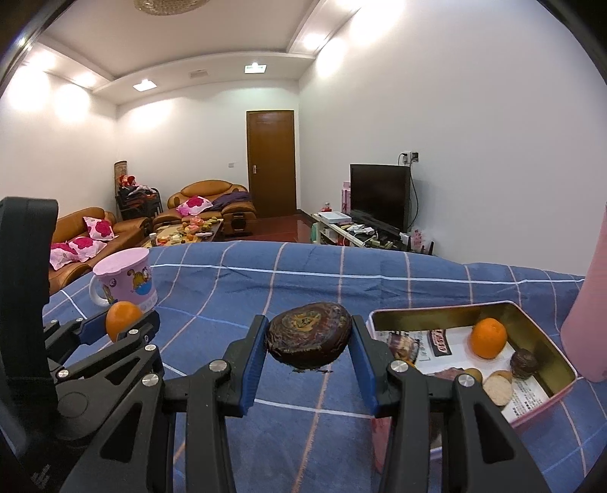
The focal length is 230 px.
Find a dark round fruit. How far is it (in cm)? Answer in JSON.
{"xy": [306, 338], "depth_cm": 9.6}
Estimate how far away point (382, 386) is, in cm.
6.7
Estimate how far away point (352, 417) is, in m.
0.155
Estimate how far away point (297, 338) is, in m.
0.096
